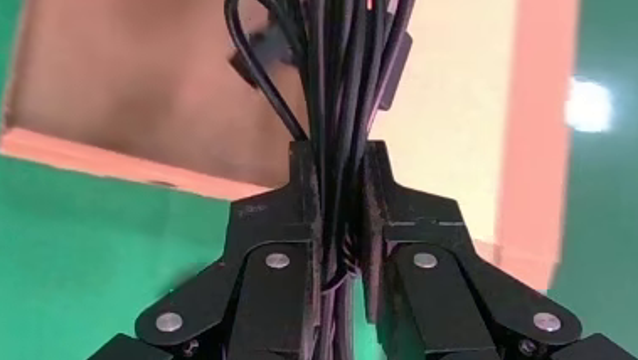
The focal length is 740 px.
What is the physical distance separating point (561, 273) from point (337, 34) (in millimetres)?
490

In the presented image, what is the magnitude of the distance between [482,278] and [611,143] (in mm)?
571

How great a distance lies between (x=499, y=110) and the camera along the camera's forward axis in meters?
0.56

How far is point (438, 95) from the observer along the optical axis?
0.52 meters

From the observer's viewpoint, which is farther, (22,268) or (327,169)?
(22,268)

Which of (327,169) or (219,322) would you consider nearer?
(219,322)

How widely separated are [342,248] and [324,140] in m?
0.02

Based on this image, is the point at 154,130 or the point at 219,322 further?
the point at 154,130

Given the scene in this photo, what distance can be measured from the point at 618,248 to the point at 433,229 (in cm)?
55.8

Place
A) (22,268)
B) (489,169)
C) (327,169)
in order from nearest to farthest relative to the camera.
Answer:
(327,169) → (22,268) → (489,169)

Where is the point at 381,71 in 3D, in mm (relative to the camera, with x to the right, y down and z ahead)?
(13, -22, 151)

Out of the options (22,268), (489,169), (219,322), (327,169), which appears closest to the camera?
(219,322)

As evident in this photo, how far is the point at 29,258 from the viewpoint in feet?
1.27

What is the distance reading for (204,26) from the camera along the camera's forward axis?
44.1 centimetres

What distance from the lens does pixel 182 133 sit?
0.43 metres

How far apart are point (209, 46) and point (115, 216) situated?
11.6cm

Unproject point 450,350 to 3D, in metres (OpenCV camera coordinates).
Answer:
(0.017, 0.022, 0.095)

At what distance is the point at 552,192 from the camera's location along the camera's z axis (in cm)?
57.7

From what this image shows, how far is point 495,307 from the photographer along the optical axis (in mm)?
105

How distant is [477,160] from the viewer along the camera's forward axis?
538 millimetres

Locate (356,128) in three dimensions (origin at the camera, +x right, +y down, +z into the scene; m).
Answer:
(0.007, -0.010, 0.149)

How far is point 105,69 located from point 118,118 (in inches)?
1.13

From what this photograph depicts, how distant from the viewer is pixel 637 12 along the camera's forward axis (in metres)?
0.67
